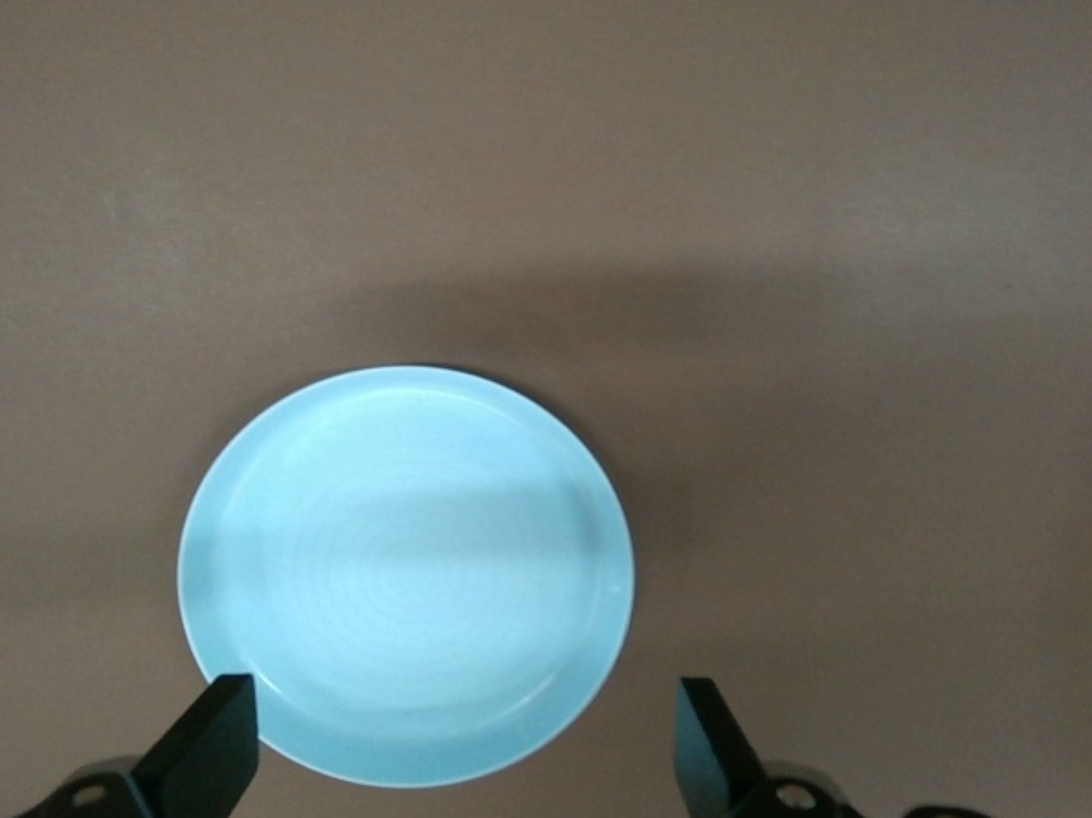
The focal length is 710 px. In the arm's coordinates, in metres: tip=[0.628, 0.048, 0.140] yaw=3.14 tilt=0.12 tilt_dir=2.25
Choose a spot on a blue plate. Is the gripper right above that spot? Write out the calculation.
Blue plate: pixel (404, 551)
Where the gripper would land: (460, 532)
Gap right in the picture ≈ -0.024 m
Gap up in the picture ≈ -0.007 m
Picture right, in the arm's axes = (cos(yaw), sin(yaw)) = (cos(3.14), sin(3.14)) = (-1.000, 0.002)
Picture up, in the arm's axes = (-sin(yaw), cos(yaw)) = (-0.002, -1.000)
Move = gap right * picture right + gap up * picture up = -0.024 * (-1.000, 0.002) + (-0.007) * (-0.002, -1.000) = (0.024, 0.007) m
Goal = tip + move = (0.628, 0.048) + (0.024, 0.007) = (0.652, 0.055) m
Distance to move = sqrt(0.024^2 + 0.007^2) = 0.025 m
Lined up (within 0.02 m)? 0.025 >= 0.02, so no
